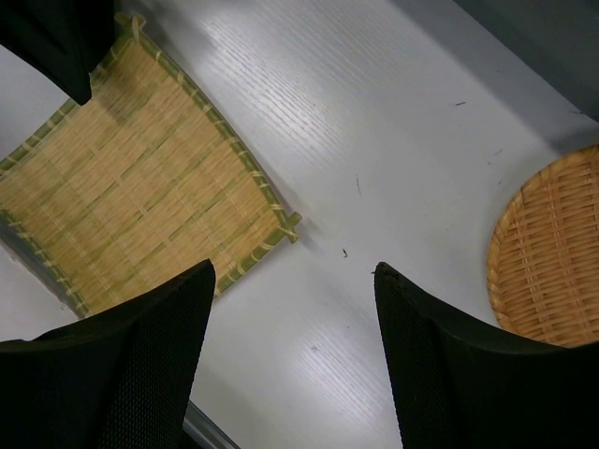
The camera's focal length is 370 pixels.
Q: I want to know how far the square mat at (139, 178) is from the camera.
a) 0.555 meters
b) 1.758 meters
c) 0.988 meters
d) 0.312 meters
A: d) 0.312 meters
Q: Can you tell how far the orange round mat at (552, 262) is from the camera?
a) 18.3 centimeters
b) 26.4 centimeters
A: b) 26.4 centimeters
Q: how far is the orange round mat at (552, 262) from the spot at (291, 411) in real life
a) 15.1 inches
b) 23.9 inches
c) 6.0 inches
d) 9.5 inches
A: d) 9.5 inches
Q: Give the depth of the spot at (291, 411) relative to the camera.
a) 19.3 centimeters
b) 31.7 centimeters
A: b) 31.7 centimeters
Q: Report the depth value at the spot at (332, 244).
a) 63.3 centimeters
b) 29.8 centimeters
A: b) 29.8 centimeters
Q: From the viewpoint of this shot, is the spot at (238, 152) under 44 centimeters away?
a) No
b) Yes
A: b) Yes
